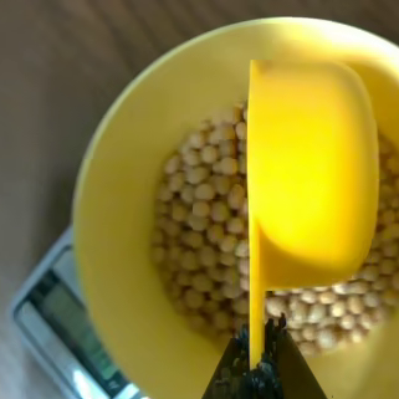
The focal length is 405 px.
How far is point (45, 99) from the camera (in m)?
0.220
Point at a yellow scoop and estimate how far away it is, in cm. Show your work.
Location: (308, 162)
Edges: (249, 213), (377, 210)
Apparent size = sqrt((377 - 249)^2 + (213 - 210)^2) = 128 px
Real size ≈ 3.1 cm
Distance from the camera = focal length * real size / apparent size = 405 * 3.1 / 128 = 9.8 cm
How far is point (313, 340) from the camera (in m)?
0.146
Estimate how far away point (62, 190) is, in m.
0.218
